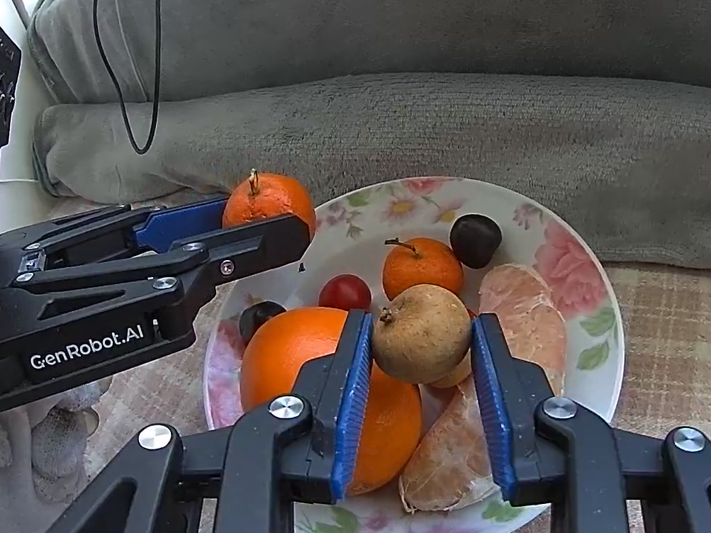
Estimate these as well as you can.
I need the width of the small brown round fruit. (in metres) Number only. 0.026
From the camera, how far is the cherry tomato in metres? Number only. 0.198
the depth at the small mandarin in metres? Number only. 0.187
